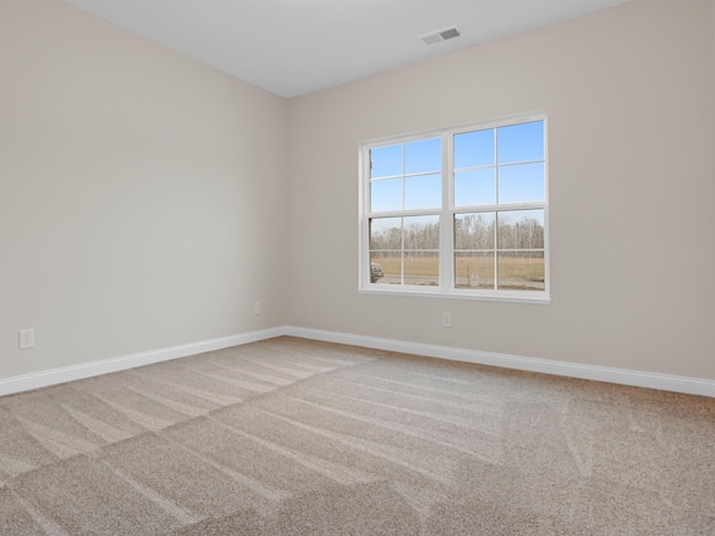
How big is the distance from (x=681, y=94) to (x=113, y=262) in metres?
4.38

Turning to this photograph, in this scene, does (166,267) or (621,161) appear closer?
(621,161)

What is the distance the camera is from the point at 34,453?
6.40 feet

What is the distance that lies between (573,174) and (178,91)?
351 centimetres

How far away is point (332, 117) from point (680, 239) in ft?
11.0

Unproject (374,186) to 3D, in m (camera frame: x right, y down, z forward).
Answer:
(0.18, -0.87, 4.44)

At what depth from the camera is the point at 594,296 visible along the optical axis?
3162 millimetres

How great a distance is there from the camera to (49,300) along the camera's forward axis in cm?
299

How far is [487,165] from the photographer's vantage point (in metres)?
3.72

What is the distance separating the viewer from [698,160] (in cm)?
280

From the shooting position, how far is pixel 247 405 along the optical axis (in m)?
2.61

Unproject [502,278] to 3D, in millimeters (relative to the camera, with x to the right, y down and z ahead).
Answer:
(1274, 93, 3647)

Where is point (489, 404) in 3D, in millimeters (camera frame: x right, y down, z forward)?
(838, 870, 2649)

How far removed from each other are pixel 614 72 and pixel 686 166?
33.9 inches

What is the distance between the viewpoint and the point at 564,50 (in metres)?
3.26

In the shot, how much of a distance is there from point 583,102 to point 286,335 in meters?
3.70

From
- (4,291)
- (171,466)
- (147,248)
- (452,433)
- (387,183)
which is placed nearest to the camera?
(171,466)

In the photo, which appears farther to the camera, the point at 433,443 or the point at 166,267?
the point at 166,267

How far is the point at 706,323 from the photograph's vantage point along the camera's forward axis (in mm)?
2801

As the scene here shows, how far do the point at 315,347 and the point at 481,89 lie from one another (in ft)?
9.45

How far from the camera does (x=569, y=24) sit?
3.24 m

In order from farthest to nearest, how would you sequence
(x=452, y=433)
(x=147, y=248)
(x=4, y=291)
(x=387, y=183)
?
(x=387, y=183) > (x=147, y=248) > (x=4, y=291) > (x=452, y=433)
